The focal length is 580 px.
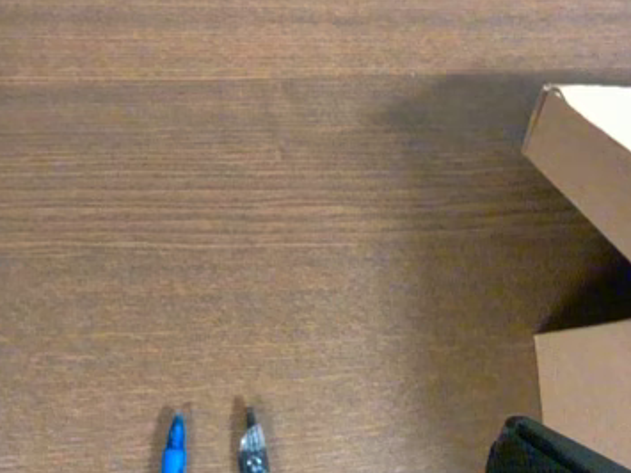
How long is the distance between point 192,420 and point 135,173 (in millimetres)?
140

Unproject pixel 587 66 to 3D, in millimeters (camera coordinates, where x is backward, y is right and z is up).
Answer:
(-397, 169, 107)

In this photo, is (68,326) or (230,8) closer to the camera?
(68,326)

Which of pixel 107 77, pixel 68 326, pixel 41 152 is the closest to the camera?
pixel 68 326

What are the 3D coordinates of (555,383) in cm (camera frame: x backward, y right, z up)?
(-32.2, 12.3, -7.7)

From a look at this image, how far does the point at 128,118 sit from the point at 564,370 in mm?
272

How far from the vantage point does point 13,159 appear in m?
0.306

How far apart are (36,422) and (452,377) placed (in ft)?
0.722

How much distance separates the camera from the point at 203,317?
30.5 cm

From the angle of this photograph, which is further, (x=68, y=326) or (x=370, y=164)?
(x=370, y=164)

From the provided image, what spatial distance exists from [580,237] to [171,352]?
0.244 metres

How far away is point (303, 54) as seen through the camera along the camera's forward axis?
0.360 m

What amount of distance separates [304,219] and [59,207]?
138mm

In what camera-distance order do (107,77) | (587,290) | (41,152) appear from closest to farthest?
(41,152) → (107,77) → (587,290)

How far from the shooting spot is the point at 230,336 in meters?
0.305

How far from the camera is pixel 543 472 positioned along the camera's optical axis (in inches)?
3.40

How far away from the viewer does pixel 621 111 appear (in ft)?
1.096

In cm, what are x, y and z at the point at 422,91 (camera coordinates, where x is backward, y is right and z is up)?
(-36.9, 6.3, 8.8)

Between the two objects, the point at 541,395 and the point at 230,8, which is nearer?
the point at 541,395

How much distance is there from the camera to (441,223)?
34.8 cm

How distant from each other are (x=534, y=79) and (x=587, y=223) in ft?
0.313

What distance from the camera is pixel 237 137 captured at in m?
0.336

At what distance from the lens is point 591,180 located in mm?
299
